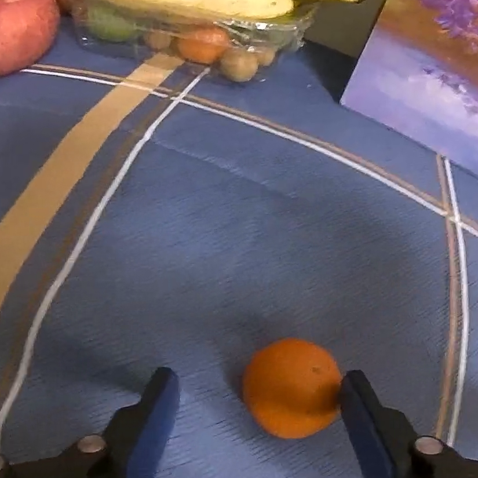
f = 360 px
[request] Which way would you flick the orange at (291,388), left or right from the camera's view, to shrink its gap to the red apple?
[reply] left
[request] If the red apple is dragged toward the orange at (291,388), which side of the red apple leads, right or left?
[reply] right
